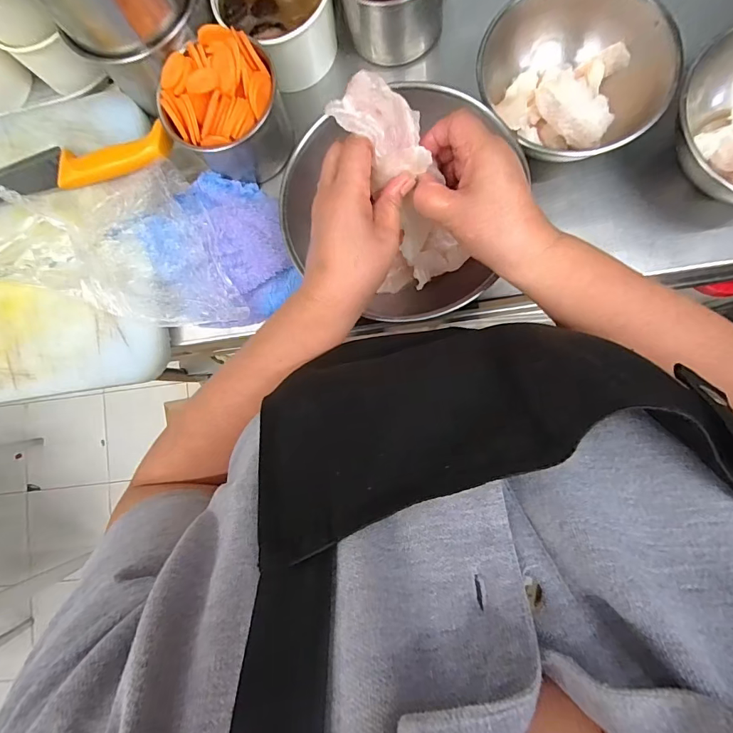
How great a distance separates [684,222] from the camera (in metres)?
0.424

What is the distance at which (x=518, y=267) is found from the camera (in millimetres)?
293

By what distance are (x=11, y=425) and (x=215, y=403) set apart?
160.4 centimetres

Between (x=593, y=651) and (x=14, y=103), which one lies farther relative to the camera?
(x=14, y=103)

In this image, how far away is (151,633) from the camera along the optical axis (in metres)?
0.139

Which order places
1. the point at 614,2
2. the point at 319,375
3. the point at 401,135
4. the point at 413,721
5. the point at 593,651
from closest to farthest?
the point at 413,721
the point at 593,651
the point at 319,375
the point at 401,135
the point at 614,2

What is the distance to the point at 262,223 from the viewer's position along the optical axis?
45.1 centimetres

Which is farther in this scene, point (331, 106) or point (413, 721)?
point (331, 106)

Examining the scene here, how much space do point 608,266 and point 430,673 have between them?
0.885 ft

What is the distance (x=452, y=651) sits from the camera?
131mm

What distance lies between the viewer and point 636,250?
43.4cm

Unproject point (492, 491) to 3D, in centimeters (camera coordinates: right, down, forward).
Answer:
(4.9, 4.9, 16.4)

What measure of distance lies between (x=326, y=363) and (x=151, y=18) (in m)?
0.392

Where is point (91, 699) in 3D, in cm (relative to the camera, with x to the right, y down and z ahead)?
(-8.5, 10.3, 13.0)

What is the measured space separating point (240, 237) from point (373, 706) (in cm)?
42.9

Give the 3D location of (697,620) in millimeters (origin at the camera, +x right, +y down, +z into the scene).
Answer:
(101, 78, 127)

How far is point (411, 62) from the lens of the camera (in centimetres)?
49.7

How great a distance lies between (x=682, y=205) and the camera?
1.372 feet

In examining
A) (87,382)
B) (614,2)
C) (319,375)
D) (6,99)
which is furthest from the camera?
(6,99)

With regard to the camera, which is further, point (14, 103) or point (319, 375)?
point (14, 103)

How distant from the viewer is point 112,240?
454 millimetres

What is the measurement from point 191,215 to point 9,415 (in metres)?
1.460

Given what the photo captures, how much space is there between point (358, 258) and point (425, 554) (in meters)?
0.201
